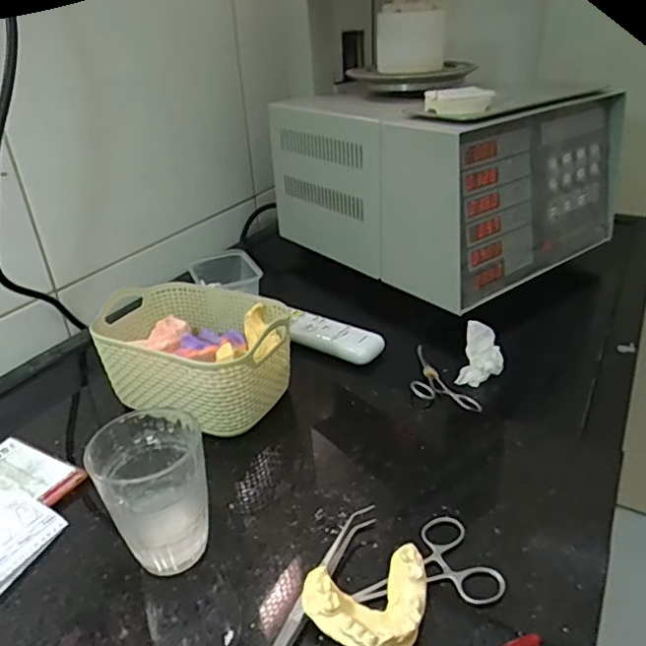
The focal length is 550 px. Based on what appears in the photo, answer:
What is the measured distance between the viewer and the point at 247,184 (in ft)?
3.121

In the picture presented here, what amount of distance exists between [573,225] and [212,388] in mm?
535

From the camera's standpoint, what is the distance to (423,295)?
0.649 m

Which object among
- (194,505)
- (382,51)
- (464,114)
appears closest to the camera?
(194,505)

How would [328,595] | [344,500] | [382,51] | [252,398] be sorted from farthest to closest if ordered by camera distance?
1. [382,51]
2. [252,398]
3. [344,500]
4. [328,595]

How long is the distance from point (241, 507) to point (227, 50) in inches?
28.46

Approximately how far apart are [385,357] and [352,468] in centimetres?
19.5

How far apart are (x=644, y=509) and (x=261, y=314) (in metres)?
1.262

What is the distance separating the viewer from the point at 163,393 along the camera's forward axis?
47.3 cm

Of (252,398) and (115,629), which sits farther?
(252,398)

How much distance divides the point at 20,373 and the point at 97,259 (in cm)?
17.0

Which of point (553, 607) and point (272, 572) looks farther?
point (272, 572)

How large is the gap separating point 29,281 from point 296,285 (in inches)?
15.17

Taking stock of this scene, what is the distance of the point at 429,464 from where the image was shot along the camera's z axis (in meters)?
0.430

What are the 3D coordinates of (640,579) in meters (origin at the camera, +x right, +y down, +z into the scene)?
(0.789, 0.637, 1.375)

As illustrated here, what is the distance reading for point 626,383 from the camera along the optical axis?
548 mm

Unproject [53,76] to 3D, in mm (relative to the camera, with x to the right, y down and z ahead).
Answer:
(-291, -267, 598)

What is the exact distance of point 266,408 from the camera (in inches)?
19.11

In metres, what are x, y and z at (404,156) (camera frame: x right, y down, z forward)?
(0.087, -0.179, 0.594)

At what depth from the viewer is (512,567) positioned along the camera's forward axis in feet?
1.144

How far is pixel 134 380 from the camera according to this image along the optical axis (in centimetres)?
48.7

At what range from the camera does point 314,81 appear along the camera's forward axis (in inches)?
31.86

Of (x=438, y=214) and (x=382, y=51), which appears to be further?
(x=382, y=51)
